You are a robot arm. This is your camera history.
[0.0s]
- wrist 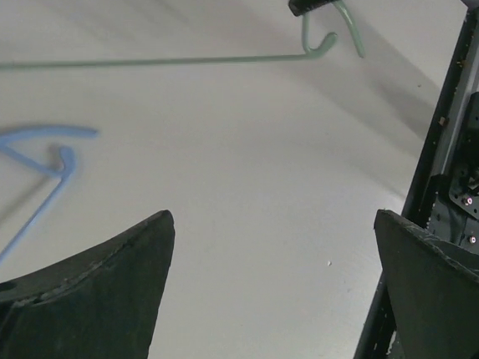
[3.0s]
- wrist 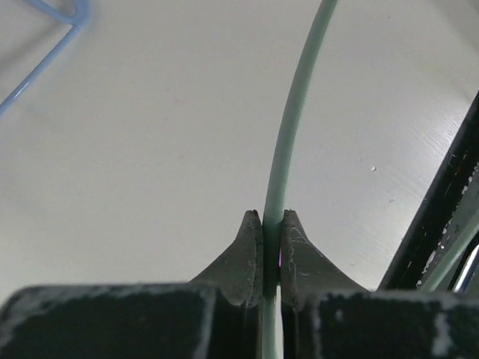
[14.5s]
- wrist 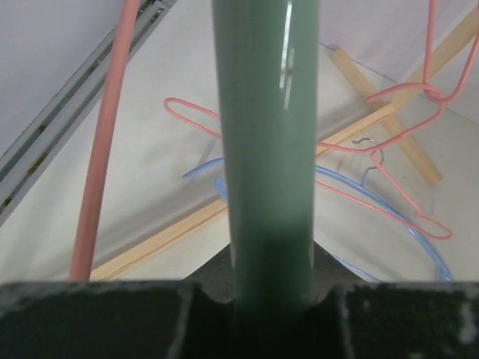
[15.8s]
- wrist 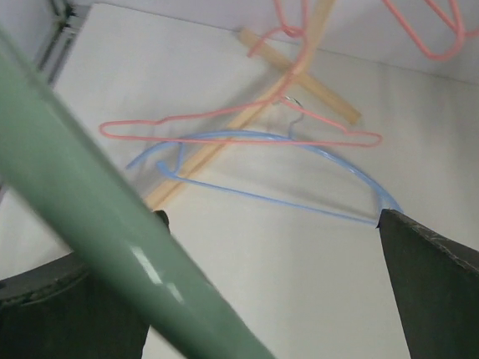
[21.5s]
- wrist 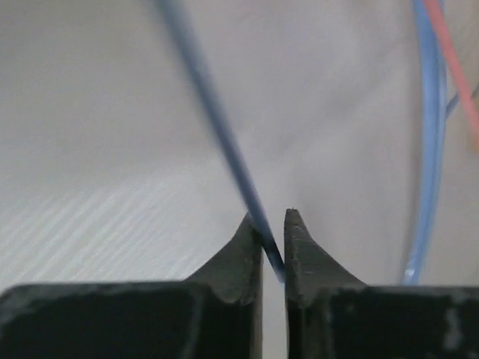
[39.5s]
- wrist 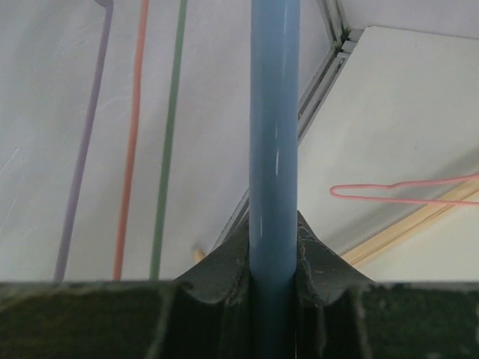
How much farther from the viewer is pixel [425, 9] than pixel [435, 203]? ~10.1 centimeters
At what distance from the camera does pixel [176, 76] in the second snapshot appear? ~29.4 centimeters
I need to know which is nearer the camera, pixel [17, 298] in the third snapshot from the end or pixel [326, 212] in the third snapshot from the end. pixel [17, 298] in the third snapshot from the end
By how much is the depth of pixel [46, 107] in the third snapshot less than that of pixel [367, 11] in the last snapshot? 10.4 centimeters
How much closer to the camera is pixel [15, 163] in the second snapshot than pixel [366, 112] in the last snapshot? 30.3 centimeters
